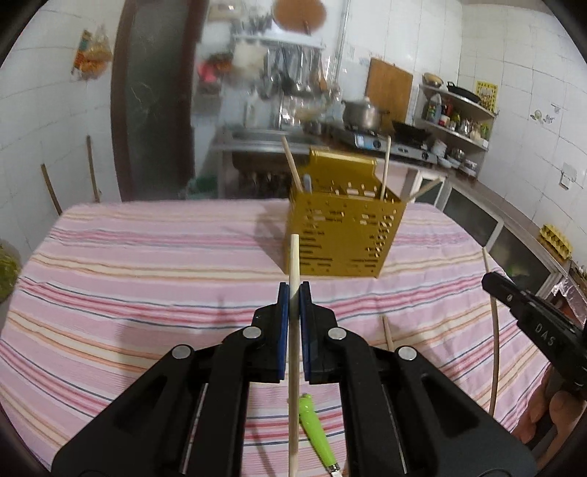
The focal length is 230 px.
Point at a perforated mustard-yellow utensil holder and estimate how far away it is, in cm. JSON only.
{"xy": [347, 229], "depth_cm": 29.0}
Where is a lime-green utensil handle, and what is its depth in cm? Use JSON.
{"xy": [308, 418], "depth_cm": 15.6}
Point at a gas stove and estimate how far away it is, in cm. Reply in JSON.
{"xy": [365, 141], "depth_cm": 112.1}
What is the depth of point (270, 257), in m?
0.350
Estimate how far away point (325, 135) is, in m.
1.416
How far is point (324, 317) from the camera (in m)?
0.086
